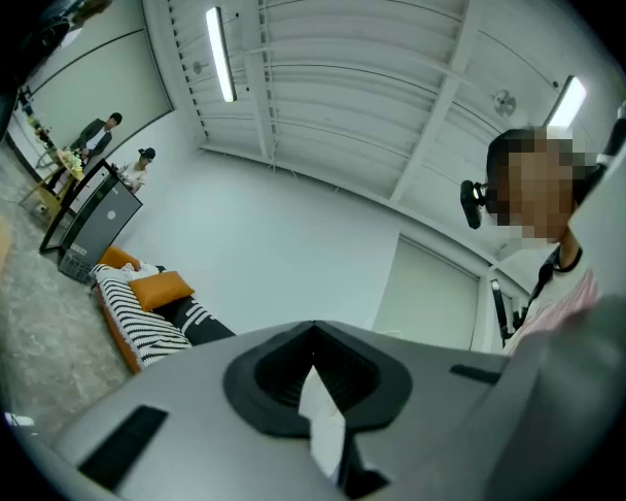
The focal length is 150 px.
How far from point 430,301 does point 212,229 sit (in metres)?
2.387

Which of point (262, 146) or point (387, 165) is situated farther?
point (262, 146)

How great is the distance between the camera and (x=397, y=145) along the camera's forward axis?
3.843ft

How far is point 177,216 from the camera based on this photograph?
1568 millimetres

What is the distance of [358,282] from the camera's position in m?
1.306

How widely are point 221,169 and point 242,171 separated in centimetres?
38.9

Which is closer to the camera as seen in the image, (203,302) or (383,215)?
(203,302)

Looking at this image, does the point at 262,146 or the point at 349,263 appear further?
the point at 262,146

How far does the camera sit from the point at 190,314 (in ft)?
3.355

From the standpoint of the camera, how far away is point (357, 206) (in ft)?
5.557

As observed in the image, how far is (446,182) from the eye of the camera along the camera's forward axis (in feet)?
3.812

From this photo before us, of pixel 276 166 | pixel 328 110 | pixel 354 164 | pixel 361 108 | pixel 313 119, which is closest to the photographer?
pixel 361 108

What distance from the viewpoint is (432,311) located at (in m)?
1.268

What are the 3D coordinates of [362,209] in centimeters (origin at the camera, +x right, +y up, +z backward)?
(56.4, 45.8, -167.9)

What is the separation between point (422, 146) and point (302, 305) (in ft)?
5.305

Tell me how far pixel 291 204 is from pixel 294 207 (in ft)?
0.195

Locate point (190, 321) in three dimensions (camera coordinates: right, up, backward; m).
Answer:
(-0.966, -0.571, -0.995)

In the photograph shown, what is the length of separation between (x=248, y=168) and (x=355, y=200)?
1560 millimetres

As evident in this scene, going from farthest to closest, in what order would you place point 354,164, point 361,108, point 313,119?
1. point 354,164
2. point 313,119
3. point 361,108

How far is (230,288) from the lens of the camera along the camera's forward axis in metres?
1.240

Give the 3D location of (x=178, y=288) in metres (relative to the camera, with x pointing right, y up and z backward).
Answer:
(-1.105, -0.320, -1.033)

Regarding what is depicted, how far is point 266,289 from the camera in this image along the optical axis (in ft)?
4.119

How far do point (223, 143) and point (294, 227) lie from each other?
2.076 metres
